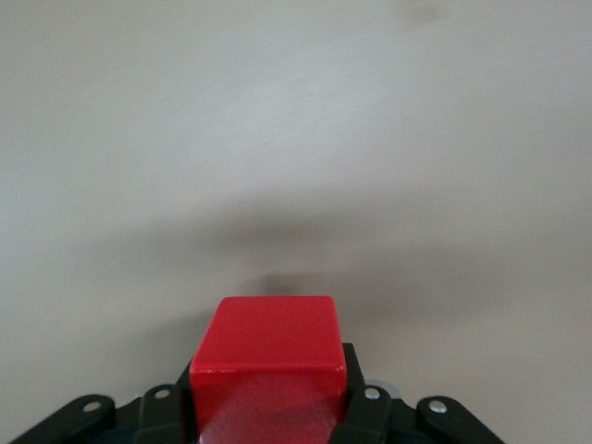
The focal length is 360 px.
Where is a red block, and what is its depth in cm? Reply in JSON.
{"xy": [268, 374], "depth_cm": 11.0}
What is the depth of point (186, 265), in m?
0.22
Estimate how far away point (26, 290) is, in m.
0.21
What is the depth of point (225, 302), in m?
0.15
